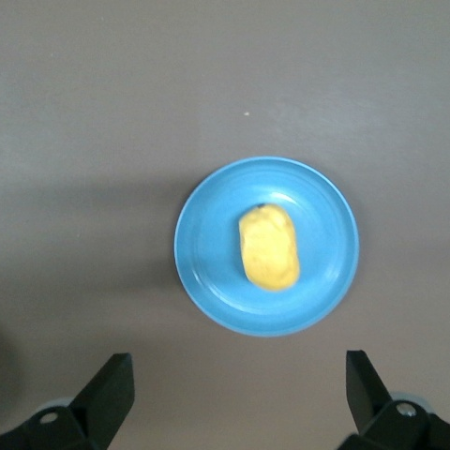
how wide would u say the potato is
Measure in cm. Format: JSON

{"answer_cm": 5.8}

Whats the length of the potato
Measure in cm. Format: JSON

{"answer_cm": 8.9}

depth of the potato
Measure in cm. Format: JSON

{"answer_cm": 36.2}

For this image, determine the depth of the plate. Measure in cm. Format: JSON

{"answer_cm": 40.0}

